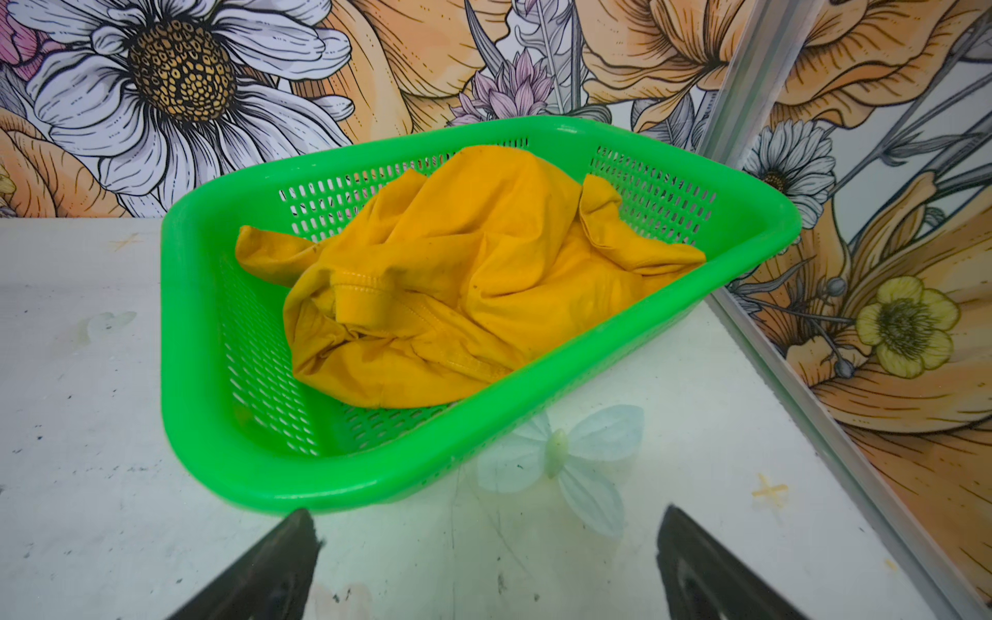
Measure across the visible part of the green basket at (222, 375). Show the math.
True size ≈ 32.9 cm
Opposite edges: (162, 365), (795, 238)
Size in the image = sqrt((795 - 162)^2 + (365 - 238)^2) = 646 px
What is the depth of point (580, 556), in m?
0.18
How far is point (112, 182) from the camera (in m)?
0.41
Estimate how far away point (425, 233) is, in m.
0.26
